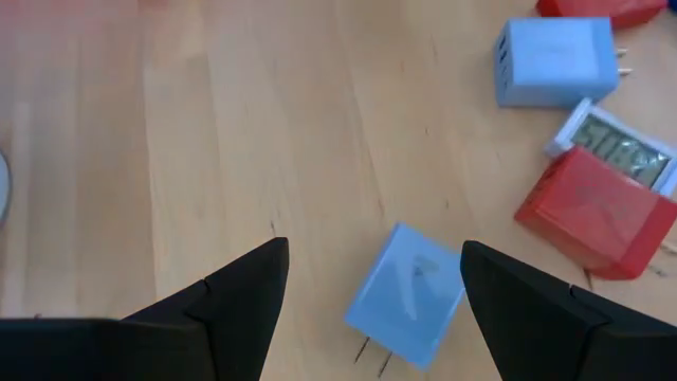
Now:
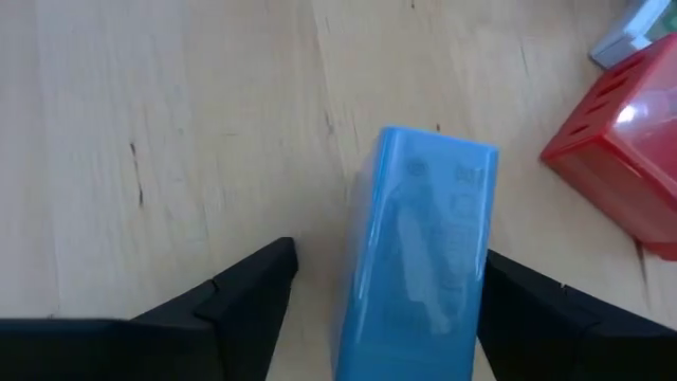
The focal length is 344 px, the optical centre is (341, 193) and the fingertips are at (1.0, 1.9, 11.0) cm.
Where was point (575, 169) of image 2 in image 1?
[534, 226]
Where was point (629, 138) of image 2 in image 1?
[555, 212]
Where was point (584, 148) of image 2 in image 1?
[532, 216]
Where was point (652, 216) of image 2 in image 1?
[582, 253]
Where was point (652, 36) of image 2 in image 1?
[575, 140]
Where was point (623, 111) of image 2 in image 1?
[548, 195]
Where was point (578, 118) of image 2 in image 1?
[534, 193]
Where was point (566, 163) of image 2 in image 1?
[528, 222]
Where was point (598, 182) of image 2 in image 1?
[550, 234]
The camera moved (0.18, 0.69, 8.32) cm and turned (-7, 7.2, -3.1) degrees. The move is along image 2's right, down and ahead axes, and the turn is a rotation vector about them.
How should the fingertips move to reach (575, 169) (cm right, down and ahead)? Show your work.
In image 1: (534, 226)
Lens distortion: small
With the camera's turn undone = (534, 226) rotated by (7, -7.2, 3.1) degrees = (479, 192)
Disparity in x = 479 - 575 = -96 px
Pixels from centre = 479 - 341 = 138 px
Depth = (focal length * move right - pixels from centre * move ahead) / disparity = (344 * 0.18 - 138 * 8.32) / (-96) = (61.92 - 1148.16) / (-96) = -1086.24 / (-96) = 11.3 cm
Right of the camera = (x - centre x) * depth / focal length = (575 - 341) * 11.3 / 344 = 7.7 cm
Down from the camera = (y - centre y) * depth / focal length = (169 - 193) * 11.3 / 344 = -0.8 cm
From the fingertips = (right, down, depth) - fingertips = (7.7, -0.8, 11.3) - (1.0, 1.9, 11.0) = (6.7, -2.7, 0.3) cm
Between the fingers? no
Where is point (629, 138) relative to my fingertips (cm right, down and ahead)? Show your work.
In image 1: (555, 212)
Lens distortion: small
With the camera's turn undone = (555, 212) rotated by (7, -7.2, 3.1) degrees = (499, 180)
Disparity in x = 499 - 629 = -130 px
Pixels from centre = 499 - 341 = 158 px
Depth = (focal length * move right - pixels from centre * move ahead) / disparity = (344 * 0.18 - 158 * 8.32) / (-130) = (61.92 - 1314.56) / (-130) = -1252.64 / (-130) = 9.6 cm
Right of the camera: about 8.2 cm
Down from the camera: about -1.6 cm
From the fingertips = (right, down, depth) - fingertips = (8.2, -1.6, 9.6) - (1.0, 1.9, 11.0) = (7.2, -3.5, -1.4) cm
Between the fingers? no
